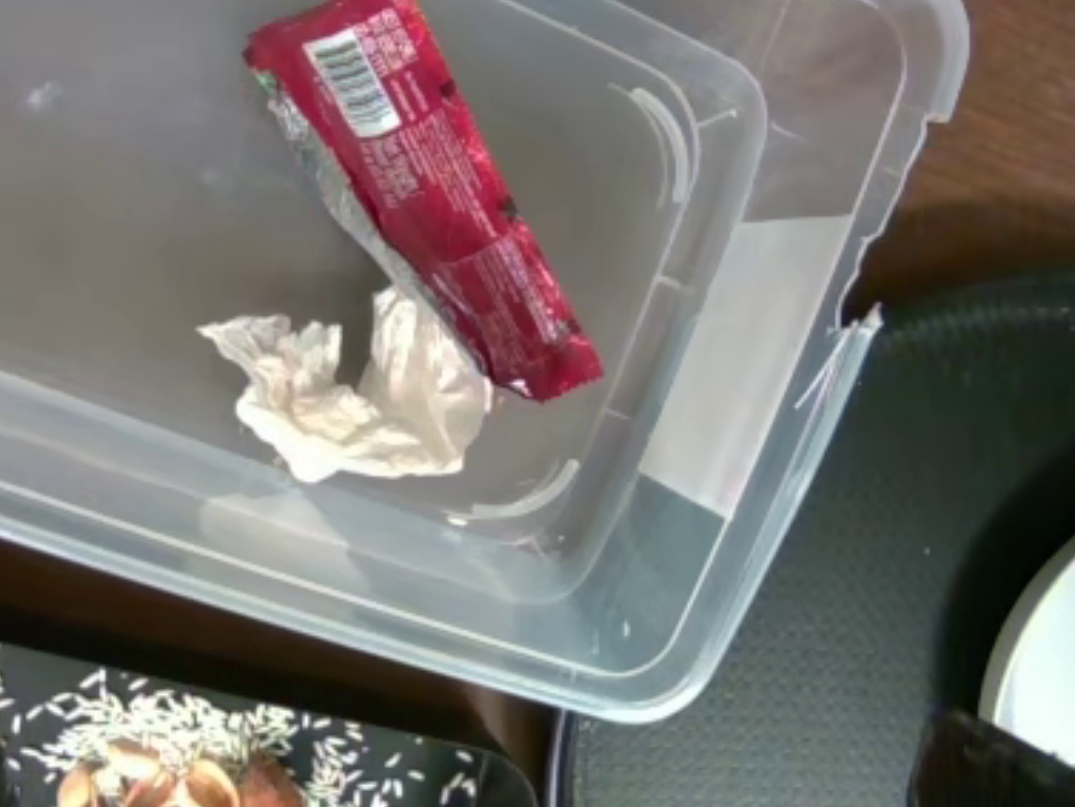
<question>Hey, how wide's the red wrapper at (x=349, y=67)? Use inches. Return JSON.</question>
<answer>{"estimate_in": 1.7}</answer>
